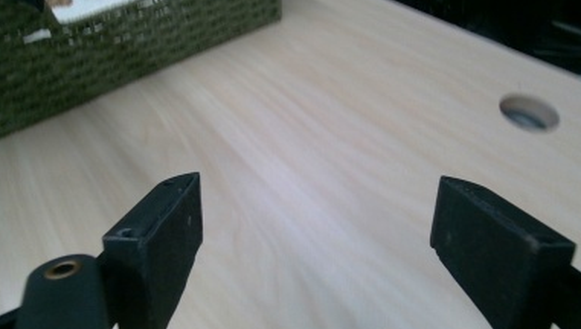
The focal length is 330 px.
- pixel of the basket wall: <77, 55>
